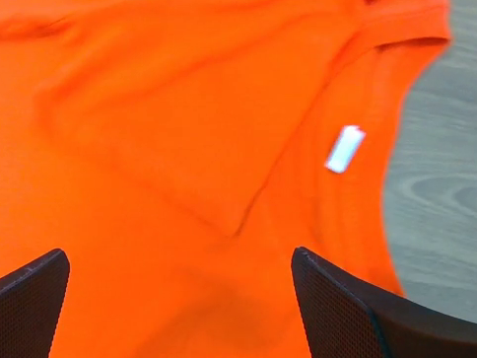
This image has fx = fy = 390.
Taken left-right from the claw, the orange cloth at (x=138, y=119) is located 1 inch left.
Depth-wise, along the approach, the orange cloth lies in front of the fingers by 5 inches.
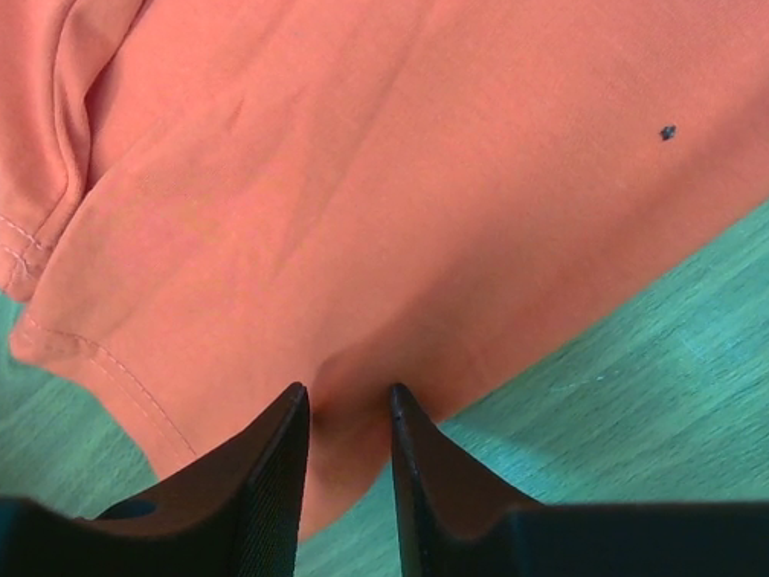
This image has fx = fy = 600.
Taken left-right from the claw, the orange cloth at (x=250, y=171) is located 1 inch left.
